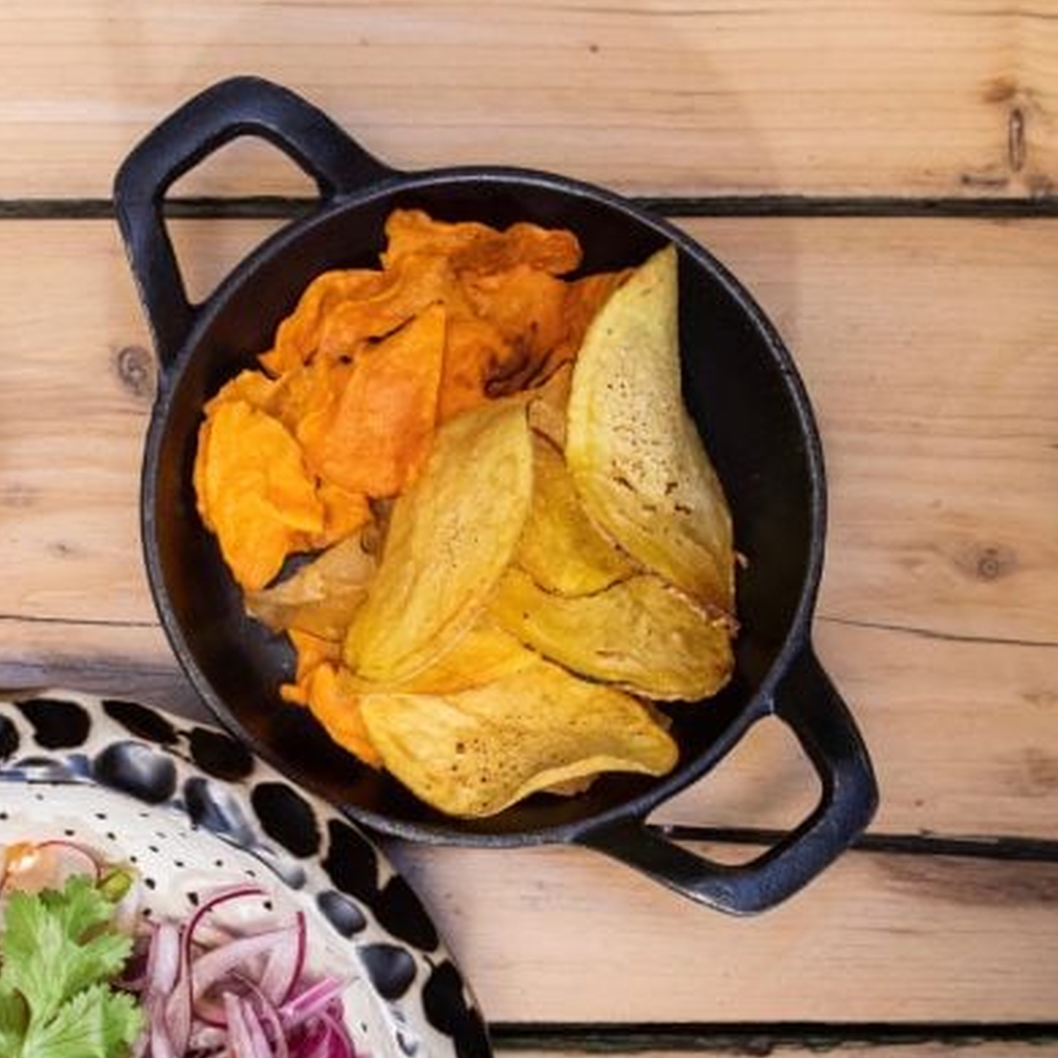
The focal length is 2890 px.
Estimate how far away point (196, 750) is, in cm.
61.5
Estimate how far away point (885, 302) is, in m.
0.661
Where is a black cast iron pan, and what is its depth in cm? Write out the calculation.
Location: (714, 392)
Opposite edges: (139, 150), (855, 834)
Apparent span = √((855 − 139)² + (834 − 150)²) = 990 px
Physical span ≈ 20.5 cm
Depth = focal length × physical span ÷ apparent span = 2890 × 20.5 ÷ 990 = 59.8 cm
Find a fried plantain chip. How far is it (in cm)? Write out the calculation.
Location: (647, 443)
Opposite edges: (614, 294), (682, 592)
Apparent span = √((682 − 614)² + (592 − 294)²) = 306 px
Physical span ≈ 6.2 cm
Depth = focal length × physical span ÷ apparent span = 2890 × 6.2 ÷ 306 = 58.6 cm
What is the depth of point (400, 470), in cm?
60.0
